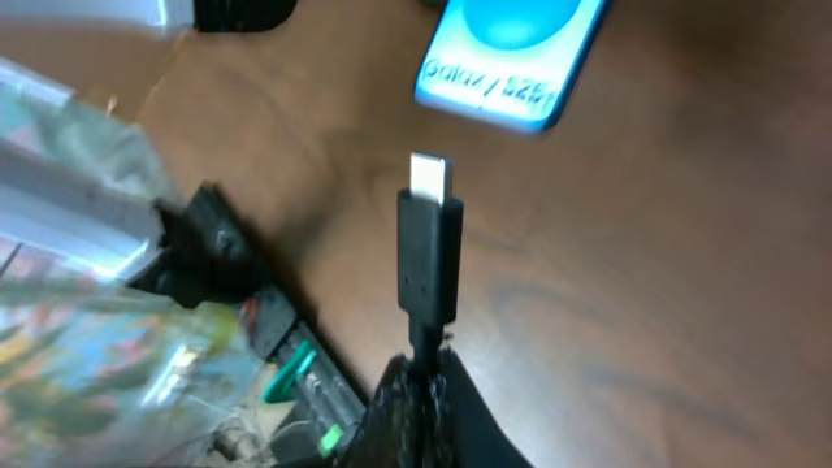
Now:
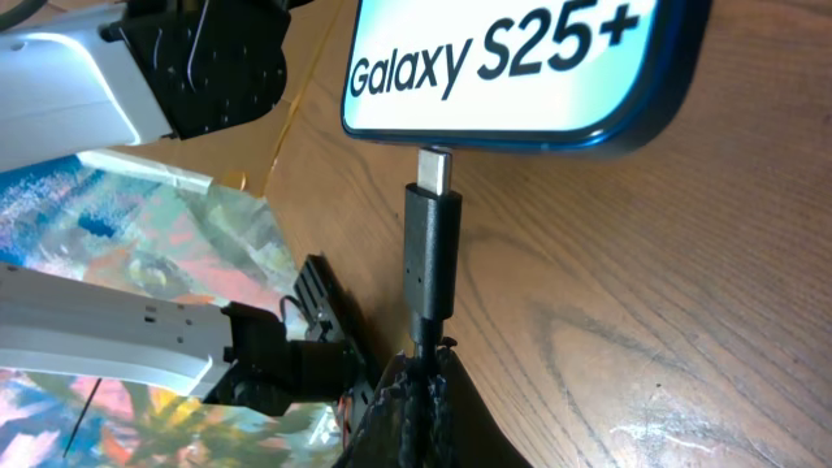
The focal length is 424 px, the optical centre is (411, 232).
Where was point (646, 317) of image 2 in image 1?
[501, 229]
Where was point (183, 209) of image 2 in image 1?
[29, 119]
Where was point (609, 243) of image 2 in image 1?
[482, 181]
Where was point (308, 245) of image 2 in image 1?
[197, 174]
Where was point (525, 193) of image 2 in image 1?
[425, 142]
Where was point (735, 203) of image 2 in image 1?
[558, 160]
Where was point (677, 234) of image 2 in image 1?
[525, 177]
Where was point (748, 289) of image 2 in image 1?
[559, 210]
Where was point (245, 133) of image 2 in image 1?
[123, 49]
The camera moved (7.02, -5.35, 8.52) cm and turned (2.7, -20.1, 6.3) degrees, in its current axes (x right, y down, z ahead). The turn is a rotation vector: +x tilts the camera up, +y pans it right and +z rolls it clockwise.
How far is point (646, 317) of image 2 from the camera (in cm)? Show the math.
Match in image 1: (501, 229)
Lens distortion: small
Without the rotation = (501, 229) rotated by (-2.7, 20.1, -6.3) degrees = (677, 230)
Shift in y = 230 - 317 = -87 px
Pixels from centre = 230 - 232 = -2 px
Depth = (focal length · move down - pixels from centre · move ahead) / shift = (424 · (-5.35) - (-2) · 8.52) / (-87) = (-2268.4 - (-17.04)) / (-87) = -2251.36 / (-87) = 25.9 cm
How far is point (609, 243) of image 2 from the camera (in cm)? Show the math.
Match in image 1: (482, 181)
Lens distortion: small
Without the rotation = (482, 181) rotated by (-2.7, 20.1, -6.3) degrees = (645, 179)
Shift in y = 179 - 243 = -64 px
Pixels from centre = 179 - 232 = -53 px
Depth = (focal length · move down - pixels from centre · move ahead) / shift = (424 · (-5.35) - (-53) · 8.52) / (-64) = (-2268.4 - (-451.56)) / (-64) = -1816.84 / (-64) = 28.4 cm
